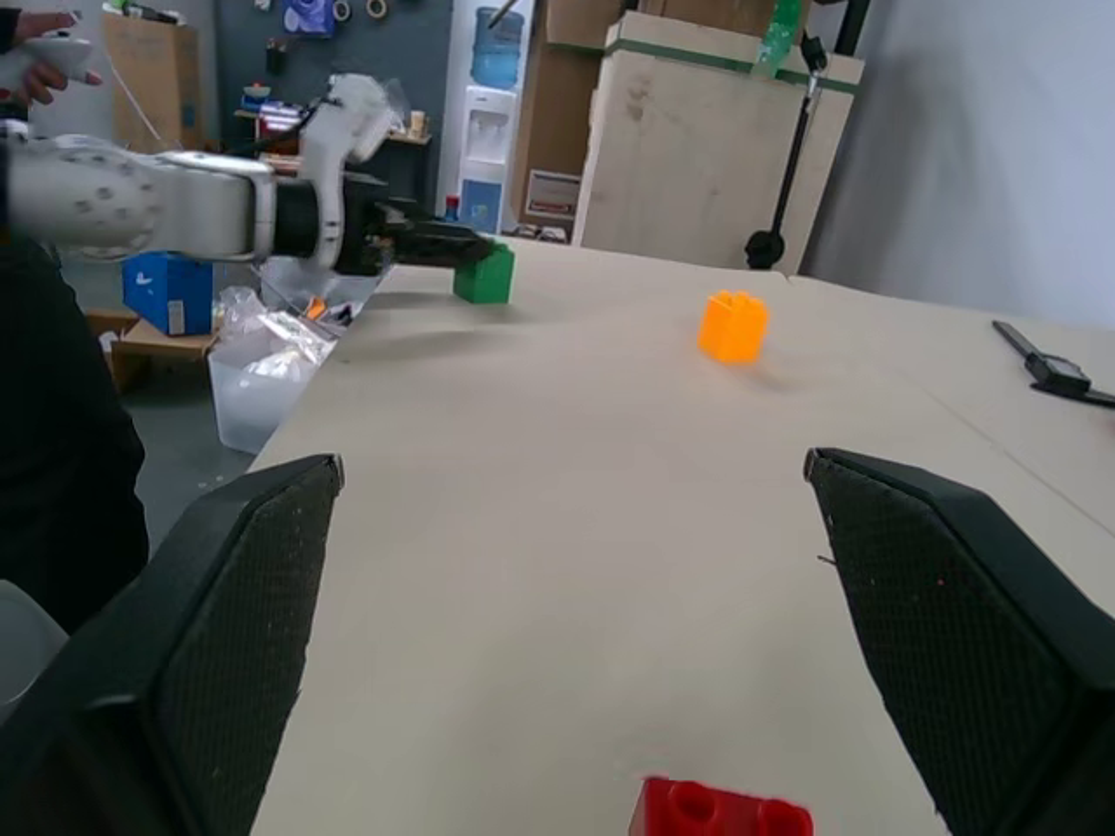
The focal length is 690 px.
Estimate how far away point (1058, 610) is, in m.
0.061
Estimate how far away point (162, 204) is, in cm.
37.5
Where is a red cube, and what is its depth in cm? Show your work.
Location: (675, 809)
Edge pixels: (638, 807), (798, 807)
Size in pixels = 798 - 638 = 160 px
True size: about 3.0 cm
Distance from the camera = focal length * true size / size in pixels = 690 * 3.0 / 160 = 12.9 cm
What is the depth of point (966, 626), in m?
0.068
